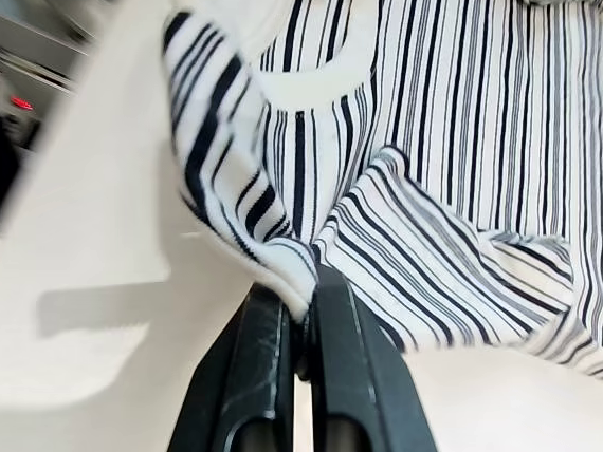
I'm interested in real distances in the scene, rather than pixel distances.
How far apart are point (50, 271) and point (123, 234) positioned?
0.094 feet

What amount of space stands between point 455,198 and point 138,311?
16.2 centimetres

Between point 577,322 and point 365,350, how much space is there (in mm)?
175

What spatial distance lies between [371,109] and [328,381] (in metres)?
0.146

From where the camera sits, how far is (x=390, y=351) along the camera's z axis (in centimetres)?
6.2

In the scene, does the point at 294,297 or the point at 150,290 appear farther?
the point at 150,290

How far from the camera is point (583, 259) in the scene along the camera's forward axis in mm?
192

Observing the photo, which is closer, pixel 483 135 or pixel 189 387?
pixel 189 387

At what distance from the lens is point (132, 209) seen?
134mm

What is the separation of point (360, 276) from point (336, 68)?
105 millimetres

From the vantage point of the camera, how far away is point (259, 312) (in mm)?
68

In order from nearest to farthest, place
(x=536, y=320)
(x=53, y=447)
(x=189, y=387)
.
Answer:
(x=189, y=387) < (x=53, y=447) < (x=536, y=320)

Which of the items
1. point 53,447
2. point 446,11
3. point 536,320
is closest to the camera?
point 53,447

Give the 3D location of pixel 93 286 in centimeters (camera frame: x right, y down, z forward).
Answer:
(-8.1, 2.4, 12.4)

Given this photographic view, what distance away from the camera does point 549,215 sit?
0.195 m

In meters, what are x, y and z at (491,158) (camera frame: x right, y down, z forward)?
(0.113, -0.039, 0.193)

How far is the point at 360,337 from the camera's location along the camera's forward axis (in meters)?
0.063

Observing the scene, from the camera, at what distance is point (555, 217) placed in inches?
7.73

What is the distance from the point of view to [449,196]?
0.171m

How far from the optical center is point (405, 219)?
0.155 m

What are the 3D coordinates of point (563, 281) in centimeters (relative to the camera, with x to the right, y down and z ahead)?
(14.2, 3.0, 17.0)

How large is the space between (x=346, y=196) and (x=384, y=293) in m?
0.046

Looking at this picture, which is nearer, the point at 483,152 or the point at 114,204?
the point at 114,204
